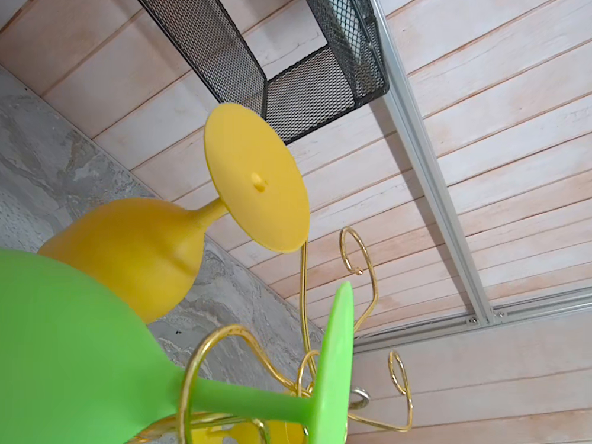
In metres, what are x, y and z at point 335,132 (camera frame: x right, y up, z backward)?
(0.055, 0.112, -0.564)

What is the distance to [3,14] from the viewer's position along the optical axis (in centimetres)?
43.3

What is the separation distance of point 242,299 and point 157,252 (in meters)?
0.49

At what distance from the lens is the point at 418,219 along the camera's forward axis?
2.275 ft

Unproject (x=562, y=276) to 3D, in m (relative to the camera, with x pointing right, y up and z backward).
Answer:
(0.547, -0.106, -0.791)

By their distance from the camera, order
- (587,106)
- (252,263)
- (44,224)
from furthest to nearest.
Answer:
(252,263), (587,106), (44,224)

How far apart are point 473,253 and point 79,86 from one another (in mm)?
679

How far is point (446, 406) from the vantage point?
2.789 feet

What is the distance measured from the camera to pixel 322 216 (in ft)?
2.26

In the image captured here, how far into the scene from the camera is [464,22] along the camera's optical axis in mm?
456

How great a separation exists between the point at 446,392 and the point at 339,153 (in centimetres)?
60.4

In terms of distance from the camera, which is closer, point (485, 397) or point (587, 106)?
point (587, 106)

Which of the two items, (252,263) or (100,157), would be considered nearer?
(100,157)

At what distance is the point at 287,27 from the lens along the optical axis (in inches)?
17.91

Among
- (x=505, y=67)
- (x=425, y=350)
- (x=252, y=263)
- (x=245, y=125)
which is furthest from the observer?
(x=425, y=350)

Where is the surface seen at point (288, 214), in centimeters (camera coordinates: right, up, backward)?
(-0.4, 0.3, -21.5)

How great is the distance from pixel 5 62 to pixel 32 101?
0.04 m

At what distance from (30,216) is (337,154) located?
1.269ft

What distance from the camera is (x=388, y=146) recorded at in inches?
22.85

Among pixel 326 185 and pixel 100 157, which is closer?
pixel 100 157

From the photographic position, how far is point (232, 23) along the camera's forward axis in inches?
15.66

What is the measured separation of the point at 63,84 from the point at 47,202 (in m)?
0.13

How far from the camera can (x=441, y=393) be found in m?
0.87
